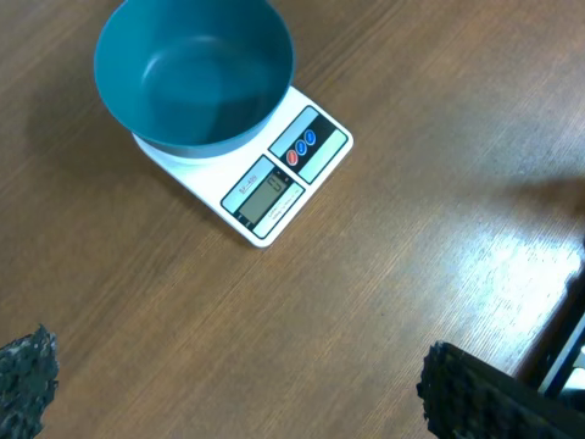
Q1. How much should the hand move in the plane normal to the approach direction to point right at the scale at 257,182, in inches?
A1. Right 0.4 in and down 2.6 in.

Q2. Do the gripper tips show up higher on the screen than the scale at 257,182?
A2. No.

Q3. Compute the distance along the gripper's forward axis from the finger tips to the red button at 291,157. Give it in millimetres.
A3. About 313 mm.

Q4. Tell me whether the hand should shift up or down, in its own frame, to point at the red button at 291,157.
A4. Down.

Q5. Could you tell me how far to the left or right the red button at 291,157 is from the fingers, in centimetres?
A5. Right 4.6 cm.

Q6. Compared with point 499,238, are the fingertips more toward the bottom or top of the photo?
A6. Bottom.

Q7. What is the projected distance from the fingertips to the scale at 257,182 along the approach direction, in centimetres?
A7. About 29.5 cm.

